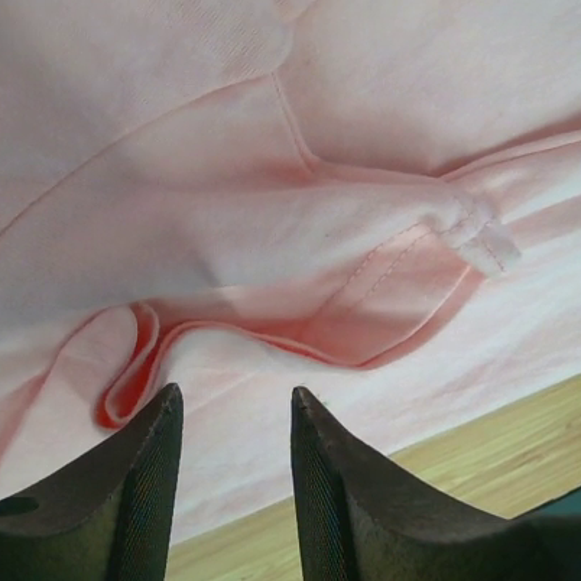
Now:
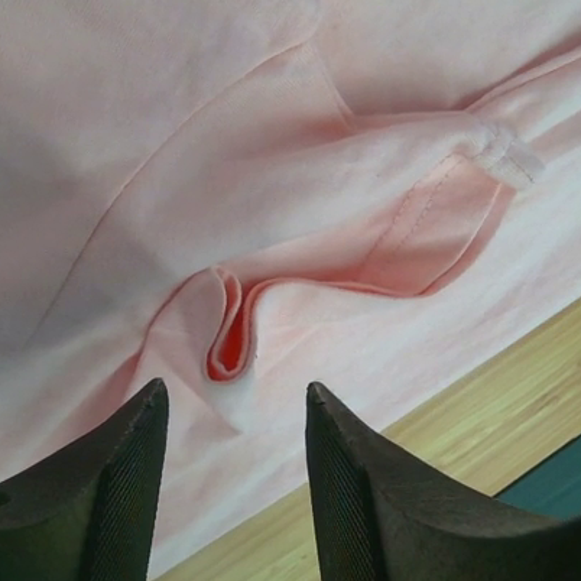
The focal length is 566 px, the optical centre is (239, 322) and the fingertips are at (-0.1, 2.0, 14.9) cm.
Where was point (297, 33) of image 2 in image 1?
[257, 65]
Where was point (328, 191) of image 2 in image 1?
[267, 243]
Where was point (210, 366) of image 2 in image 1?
[101, 408]
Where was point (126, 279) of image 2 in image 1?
[28, 300]
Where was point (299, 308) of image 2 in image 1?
[230, 354]
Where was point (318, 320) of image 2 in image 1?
[253, 368]
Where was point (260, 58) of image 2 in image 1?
[210, 86]
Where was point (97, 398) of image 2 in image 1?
out of view
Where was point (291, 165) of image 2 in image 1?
[227, 209]
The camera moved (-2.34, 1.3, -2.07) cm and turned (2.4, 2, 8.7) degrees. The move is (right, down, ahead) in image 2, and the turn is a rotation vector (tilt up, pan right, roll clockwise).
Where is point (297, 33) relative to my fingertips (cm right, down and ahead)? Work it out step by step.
In image 1: (257, 65)
Lens distortion: small
With the camera's turn undone = (257, 65) rotated by (-2.4, -2, -8.7) degrees = (201, 95)
Parallax in x = 201 - 297 = -96 px
Pixels from centre = 201 - 239 = -38 px
Depth = (focal length * move right - pixels from centre * move ahead) / parallax = (566 * (-2.34) - (-38) * (-2.07)) / (-96) = (-1324.44 - 78.66) / (-96) = -1403.1 / (-96) = 14.6 cm
Right of the camera = (x - centre x) * depth / focal length = (297 - 239) * 14.6 / 566 = 1.5 cm
Down from the camera = (y - centre y) * depth / focal length = (33 - 322) * 14.6 / 566 = -7.5 cm
Offset = (right, down, depth) - fingertips = (1.5, -7.5, 14.6) - (-0.1, 2.0, 14.9) = (1.6, -9.5, -0.3) cm
Between the fingers? no
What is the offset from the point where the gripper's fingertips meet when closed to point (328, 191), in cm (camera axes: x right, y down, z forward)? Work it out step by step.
In image 1: (267, 243)
Lens distortion: small
With the camera's turn undone = (267, 243) rotated by (-2.4, -2, -8.7) degrees = (237, 265)
Parallax in x = 237 - 328 = -91 px
Pixels from centre = 237 - 239 = -2 px
Depth = (focal length * move right - pixels from centre * move ahead) / parallax = (566 * (-2.34) - (-2) * (-2.07)) / (-91) = (-1324.44 - 4.14) / (-91) = -1328.58 / (-91) = 14.6 cm
Right of the camera = (x - centre x) * depth / focal length = (328 - 239) * 14.6 / 566 = 2.3 cm
Down from the camera = (y - centre y) * depth / focal length = (191 - 322) * 14.6 / 566 = -3.4 cm
Offset = (right, down, depth) - fingertips = (2.3, -3.4, 14.6) - (-0.1, 2.0, 14.9) = (2.4, -5.4, -0.3) cm
Between the fingers? no
